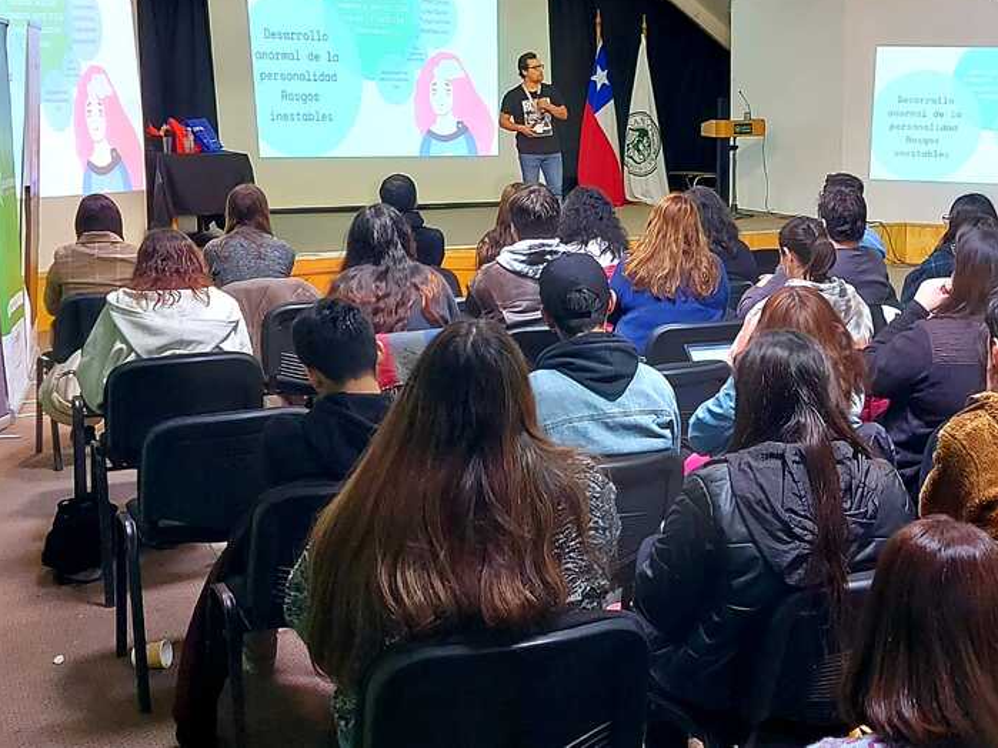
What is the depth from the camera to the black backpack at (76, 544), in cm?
349.2
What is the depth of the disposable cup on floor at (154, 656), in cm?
290.4
